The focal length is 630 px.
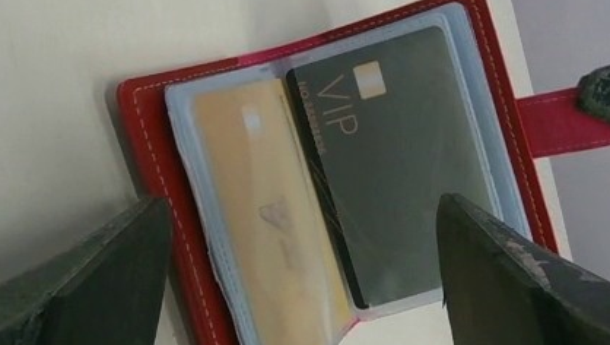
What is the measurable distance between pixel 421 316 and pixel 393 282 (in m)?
0.099

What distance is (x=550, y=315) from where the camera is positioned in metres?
0.081

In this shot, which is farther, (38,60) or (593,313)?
(38,60)

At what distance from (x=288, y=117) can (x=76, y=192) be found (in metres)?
0.071

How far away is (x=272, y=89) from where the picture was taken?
0.190m

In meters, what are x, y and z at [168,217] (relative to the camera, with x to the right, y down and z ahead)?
(-0.031, 0.010, 0.146)

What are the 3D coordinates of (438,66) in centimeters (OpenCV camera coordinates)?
(4.0, -3.2, 18.8)

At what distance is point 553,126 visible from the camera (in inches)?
8.06

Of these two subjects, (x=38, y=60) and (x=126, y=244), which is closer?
(x=126, y=244)

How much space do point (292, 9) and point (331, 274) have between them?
0.106 metres

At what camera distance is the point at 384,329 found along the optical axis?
26.0 cm

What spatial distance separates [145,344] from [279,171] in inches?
2.87

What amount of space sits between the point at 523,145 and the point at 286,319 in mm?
89

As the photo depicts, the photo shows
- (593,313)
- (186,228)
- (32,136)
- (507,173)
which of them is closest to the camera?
(593,313)

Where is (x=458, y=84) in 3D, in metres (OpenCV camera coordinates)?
(0.046, -0.027, 0.188)

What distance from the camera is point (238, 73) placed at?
18.3 centimetres

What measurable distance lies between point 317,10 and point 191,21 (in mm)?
83

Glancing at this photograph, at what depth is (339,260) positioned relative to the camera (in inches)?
8.00

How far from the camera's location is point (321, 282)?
0.634ft

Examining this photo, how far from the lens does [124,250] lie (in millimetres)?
112

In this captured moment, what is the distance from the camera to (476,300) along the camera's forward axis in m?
0.114

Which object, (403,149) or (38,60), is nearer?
(38,60)

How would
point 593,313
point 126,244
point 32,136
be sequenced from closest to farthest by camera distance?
point 593,313 < point 126,244 < point 32,136
